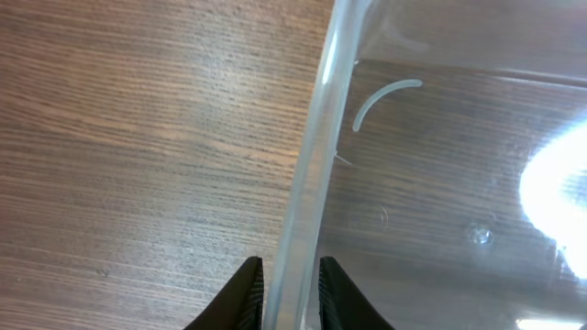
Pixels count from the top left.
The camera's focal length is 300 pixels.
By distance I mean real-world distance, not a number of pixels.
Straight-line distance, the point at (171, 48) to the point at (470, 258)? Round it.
19 cm.
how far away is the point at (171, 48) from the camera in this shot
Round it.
15 cm.
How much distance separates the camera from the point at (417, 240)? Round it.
16 cm.
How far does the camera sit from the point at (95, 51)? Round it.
15 cm.
